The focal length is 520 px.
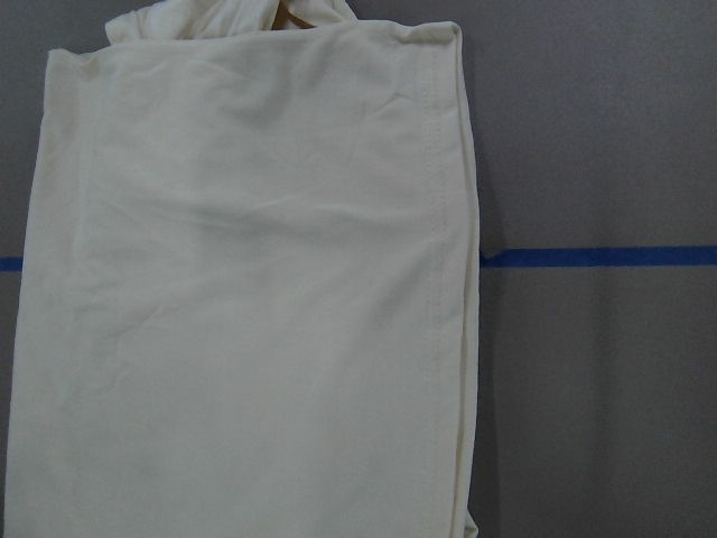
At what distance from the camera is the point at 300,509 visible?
0.298 meters

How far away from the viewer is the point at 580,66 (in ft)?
0.922

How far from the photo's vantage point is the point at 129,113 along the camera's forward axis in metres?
0.349

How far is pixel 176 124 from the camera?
340mm

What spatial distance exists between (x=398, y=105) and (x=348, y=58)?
4.4cm

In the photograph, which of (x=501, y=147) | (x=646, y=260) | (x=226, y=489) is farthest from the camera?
(x=226, y=489)

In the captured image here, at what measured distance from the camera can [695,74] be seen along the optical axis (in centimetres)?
26.5

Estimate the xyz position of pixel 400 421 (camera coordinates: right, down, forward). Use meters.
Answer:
(0.022, 0.085, 0.286)

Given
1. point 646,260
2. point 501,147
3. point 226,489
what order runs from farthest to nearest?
point 226,489, point 501,147, point 646,260

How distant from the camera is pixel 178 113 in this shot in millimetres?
340

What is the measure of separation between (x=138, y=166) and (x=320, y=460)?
22.2 centimetres

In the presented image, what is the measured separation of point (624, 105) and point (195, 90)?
257mm

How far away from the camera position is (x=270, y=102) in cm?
32.5

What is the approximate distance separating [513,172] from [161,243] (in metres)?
0.218

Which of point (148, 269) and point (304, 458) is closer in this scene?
point (304, 458)

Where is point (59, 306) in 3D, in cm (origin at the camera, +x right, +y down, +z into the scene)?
(-20.1, 2.6, 34.6)

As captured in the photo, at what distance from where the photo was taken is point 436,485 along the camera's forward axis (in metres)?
0.277

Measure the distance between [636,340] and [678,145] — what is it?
0.103 meters

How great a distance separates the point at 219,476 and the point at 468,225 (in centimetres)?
21.0

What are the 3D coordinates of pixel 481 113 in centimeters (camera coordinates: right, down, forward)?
(6.9, -8.7, 29.3)

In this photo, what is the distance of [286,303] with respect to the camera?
1.008 feet

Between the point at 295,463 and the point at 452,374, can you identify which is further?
the point at 295,463

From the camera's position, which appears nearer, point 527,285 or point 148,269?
point 527,285
